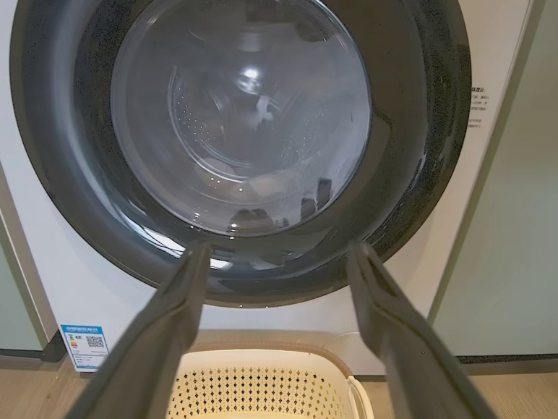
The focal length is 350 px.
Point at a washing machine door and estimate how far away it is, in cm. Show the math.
Location: (50, 129)
Edge pixels: (19, 128), (464, 128)
Size in the image = 464 - 19 = 445 px
True size ≈ 46.8 cm
Distance = focal length · true size / size in the image = 350 · 46.8 / 445 = 36.8 cm
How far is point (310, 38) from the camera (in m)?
0.367
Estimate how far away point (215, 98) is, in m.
0.408
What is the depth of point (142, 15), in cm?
35.6
